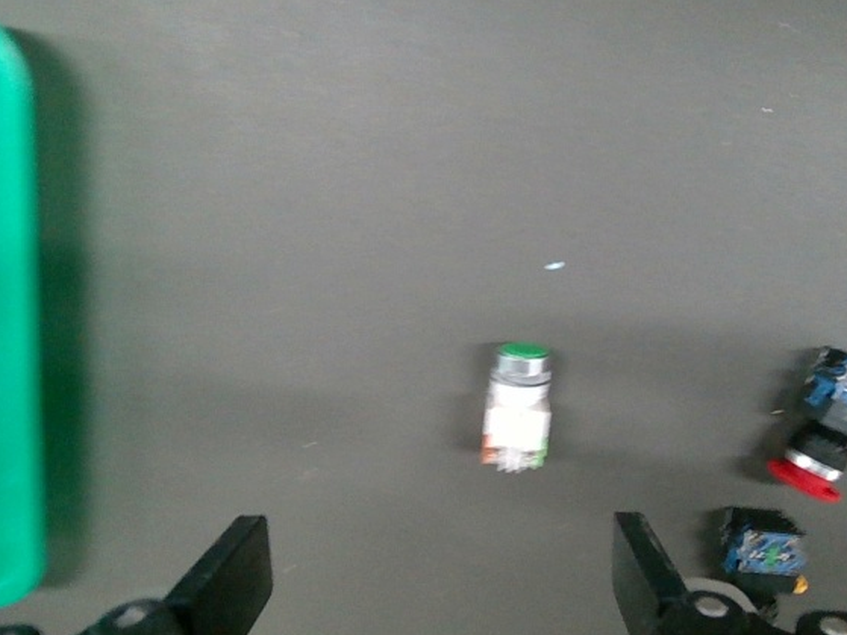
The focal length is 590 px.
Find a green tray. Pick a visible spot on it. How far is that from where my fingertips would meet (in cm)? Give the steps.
Where the fingertips would meet: at (443, 552), depth: about 16.4 cm
Green tray: at (15, 393), depth: about 30.8 cm
Ahead = object depth - fingertip depth = 30.8 - 16.4 = 14.4 cm
Right of the fingertips: about -23.6 cm
Down from the fingertips: about -2.9 cm
Straight-line distance = sqrt(ahead^2 + right^2 + down^2) = sqrt(14.4^2 + (-23.6)^2 + (-2.9)^2) = 27.8 cm
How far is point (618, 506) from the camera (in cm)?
34.9
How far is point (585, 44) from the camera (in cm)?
28.8
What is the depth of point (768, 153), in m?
0.298
